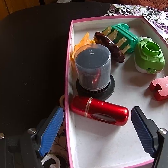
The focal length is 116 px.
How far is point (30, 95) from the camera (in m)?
0.17
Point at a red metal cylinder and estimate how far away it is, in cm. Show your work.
Location: (99, 111)
Edge pixels: (96, 120), (101, 100)
Apparent size = √((101 - 96)² + (120 - 100)²) = 21 px
True size ≈ 2.5 cm
Depth = focal length · true size / apparent size = 116 · 2.5 / 21 = 13.8 cm
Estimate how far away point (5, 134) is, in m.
0.13
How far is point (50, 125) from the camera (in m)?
0.08
